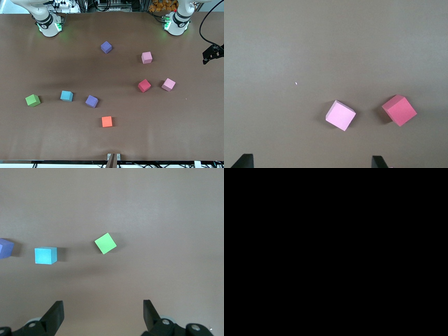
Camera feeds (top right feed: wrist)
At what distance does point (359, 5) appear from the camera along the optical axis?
598 millimetres

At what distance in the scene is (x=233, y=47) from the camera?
1.916 ft

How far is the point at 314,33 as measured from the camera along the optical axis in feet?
1.953

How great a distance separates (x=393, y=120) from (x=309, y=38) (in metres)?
0.342

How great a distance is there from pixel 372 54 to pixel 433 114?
0.263m

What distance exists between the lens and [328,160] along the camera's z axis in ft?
2.039

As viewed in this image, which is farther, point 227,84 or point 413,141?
point 413,141

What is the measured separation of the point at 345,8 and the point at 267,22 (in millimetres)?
234

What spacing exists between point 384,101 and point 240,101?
440 mm

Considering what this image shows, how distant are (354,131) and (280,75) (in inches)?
11.21

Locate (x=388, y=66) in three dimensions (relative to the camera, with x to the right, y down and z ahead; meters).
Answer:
(0.157, -0.051, 0.614)

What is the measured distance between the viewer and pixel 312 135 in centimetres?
61.4

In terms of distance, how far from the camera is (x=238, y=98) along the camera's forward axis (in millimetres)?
594

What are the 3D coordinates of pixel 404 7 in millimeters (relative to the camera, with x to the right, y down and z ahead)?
(202, -225, 606)

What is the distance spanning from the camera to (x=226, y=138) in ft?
1.966

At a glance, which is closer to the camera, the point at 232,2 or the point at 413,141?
the point at 232,2

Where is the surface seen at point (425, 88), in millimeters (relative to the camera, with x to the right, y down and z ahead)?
(272, 13, 624)

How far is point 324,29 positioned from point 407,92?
31.6cm

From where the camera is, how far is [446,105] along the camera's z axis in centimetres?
63.1

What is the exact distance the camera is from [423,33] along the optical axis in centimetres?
61.3
